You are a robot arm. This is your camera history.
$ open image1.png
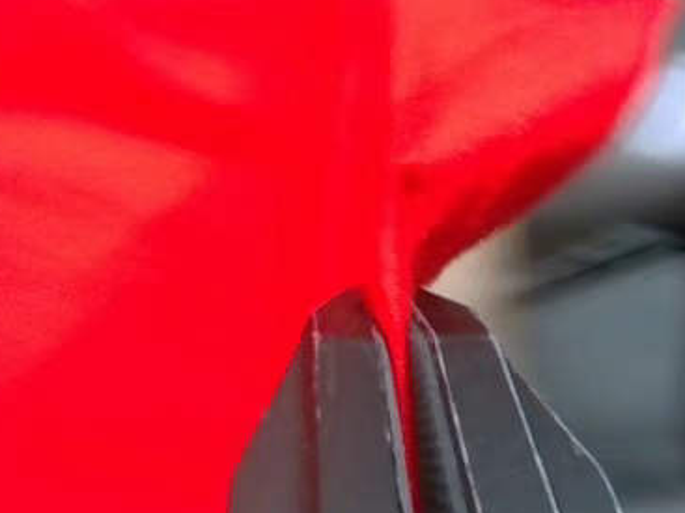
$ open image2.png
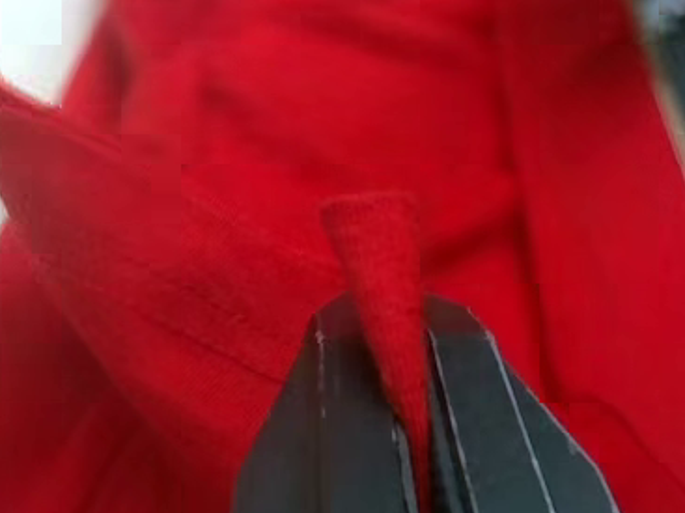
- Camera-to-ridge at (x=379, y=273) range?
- About 7.6 centimeters.
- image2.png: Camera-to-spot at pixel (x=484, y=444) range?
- Estimated at 6.4 centimeters.
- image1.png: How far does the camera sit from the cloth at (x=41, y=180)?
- The depth is 16.0 centimeters.
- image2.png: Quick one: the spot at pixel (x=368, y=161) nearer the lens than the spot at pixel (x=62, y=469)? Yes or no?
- No.
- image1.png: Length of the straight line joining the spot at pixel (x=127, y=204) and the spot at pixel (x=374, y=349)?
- That's roughly 9.9 centimeters.
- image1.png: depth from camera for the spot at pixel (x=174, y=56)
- Estimated at 17.4 centimeters.
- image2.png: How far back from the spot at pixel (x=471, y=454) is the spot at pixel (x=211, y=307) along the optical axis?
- The spot at pixel (x=211, y=307) sits 4.6 centimeters further back.
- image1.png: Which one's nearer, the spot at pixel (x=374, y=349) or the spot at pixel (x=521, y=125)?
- The spot at pixel (x=374, y=349), it seems.
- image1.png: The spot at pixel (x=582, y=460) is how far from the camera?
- Roughly 6.5 centimeters.
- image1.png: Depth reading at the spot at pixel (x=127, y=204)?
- About 15.6 centimeters.
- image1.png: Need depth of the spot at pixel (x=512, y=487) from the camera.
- Somewhere near 6.2 centimeters.
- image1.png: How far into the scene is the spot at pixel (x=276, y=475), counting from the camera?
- That's 6.4 centimeters.
